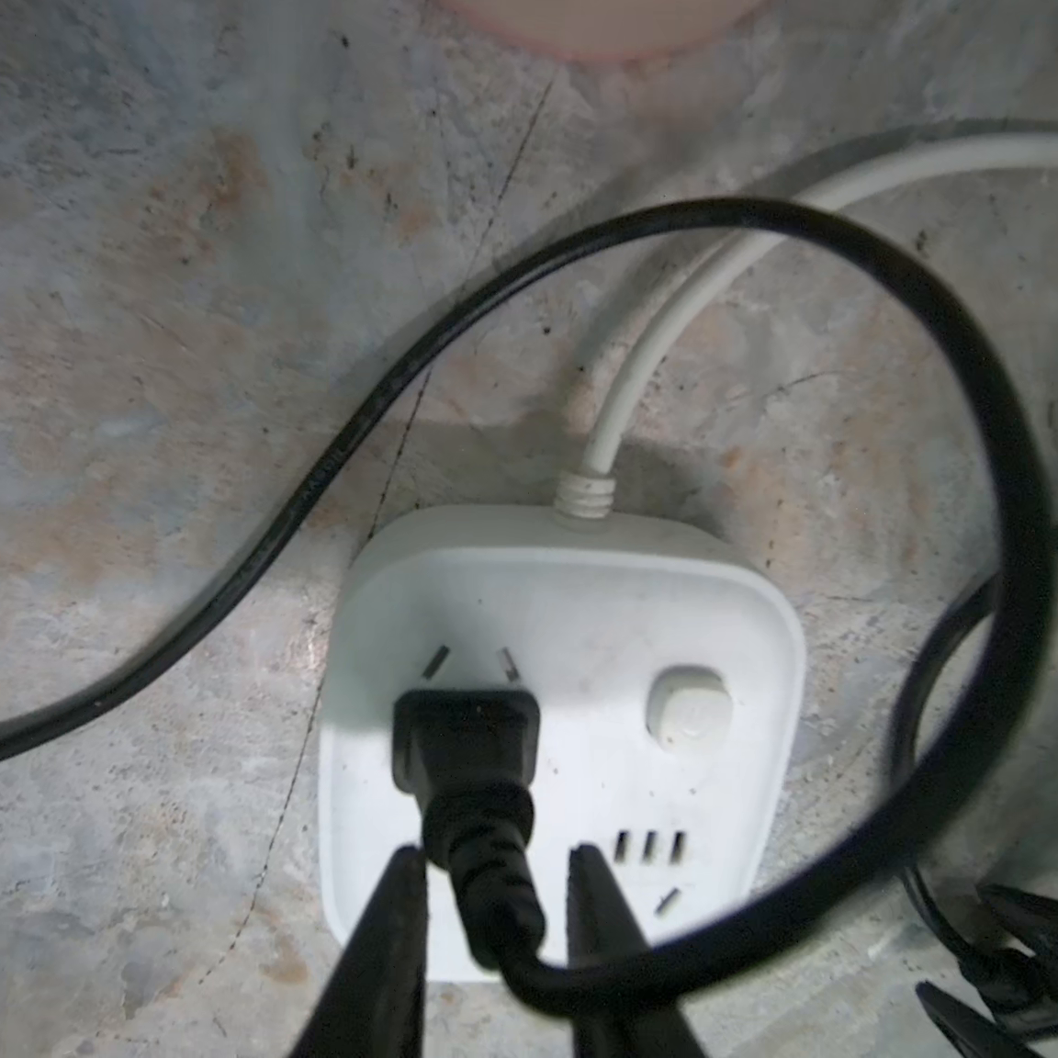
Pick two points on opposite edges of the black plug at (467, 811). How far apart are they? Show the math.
True size ~ 4.2 cm
Edges: (464, 692), (472, 954)
Size in the image = sqrt((472 - 464)**2 + (954 - 692)**2) = 262 px
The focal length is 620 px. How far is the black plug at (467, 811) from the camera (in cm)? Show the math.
Distance from the camera = focal length * true size / size in the image = 620 * 4.2 / 262 = 9.9 cm
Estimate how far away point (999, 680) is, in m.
0.06
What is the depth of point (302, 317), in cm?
12.3
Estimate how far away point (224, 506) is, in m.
0.13
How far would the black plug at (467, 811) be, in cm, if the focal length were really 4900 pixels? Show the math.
Distance from the camera = focal length * true size / size in the image = 4900 * 4.2 / 262 = 78.5 cm
